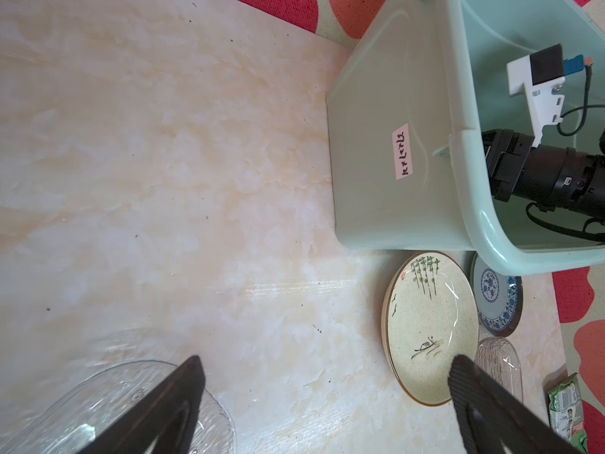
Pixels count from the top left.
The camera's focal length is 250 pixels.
Moving the cream floral plate seen at column 430, row 330 so it sits at the plastic bin seen at column 422, row 76: farther from the camera, or closer to the camera?
(A) farther
(B) closer
=> (B)
The cream floral plate seen at column 430, row 330 to the left of the fingertips?
(A) No
(B) Yes
=> (A)
Seen in this image, does the plastic bin seen at column 422, row 76 lie left or right of the gripper?
(A) left
(B) right
=> (B)
